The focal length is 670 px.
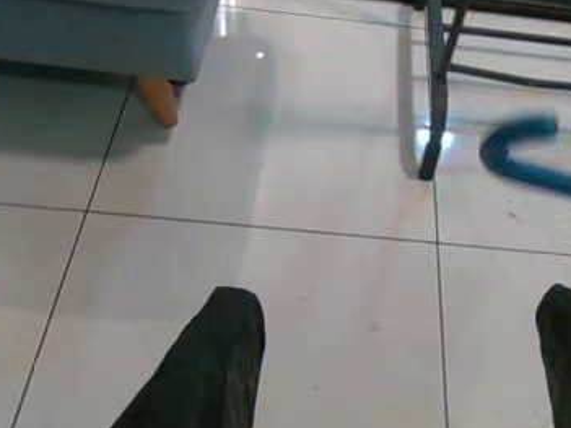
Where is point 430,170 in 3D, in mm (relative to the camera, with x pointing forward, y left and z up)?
(1059, -234, 72)

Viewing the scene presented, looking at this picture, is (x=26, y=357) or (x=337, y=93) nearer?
(x=26, y=357)

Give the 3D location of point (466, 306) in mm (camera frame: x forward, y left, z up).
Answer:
(931, -259, -133)

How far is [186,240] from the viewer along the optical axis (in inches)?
38.50

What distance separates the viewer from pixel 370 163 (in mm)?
1091

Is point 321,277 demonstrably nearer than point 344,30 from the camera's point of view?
Yes

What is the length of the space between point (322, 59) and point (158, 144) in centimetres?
36.2

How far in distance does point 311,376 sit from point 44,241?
0.423 metres

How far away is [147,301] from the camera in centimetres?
91.4

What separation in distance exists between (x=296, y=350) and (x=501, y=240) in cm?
37.2

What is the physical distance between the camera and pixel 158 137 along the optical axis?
1100 millimetres

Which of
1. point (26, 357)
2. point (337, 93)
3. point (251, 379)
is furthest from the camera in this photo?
point (337, 93)

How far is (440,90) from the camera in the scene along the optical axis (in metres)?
1.027

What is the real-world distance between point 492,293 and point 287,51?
60.3 centimetres

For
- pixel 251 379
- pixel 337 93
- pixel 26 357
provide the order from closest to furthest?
pixel 251 379 → pixel 26 357 → pixel 337 93

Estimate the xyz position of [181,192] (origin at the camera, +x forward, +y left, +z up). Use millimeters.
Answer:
(1031, 159, 33)

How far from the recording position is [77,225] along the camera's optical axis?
38.74 inches

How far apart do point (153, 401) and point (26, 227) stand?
96.7cm

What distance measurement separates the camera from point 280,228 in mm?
999

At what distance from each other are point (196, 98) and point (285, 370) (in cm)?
52.4

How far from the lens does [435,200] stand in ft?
3.436

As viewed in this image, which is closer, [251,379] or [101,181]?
[251,379]

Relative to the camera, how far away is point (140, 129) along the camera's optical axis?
3.634 feet
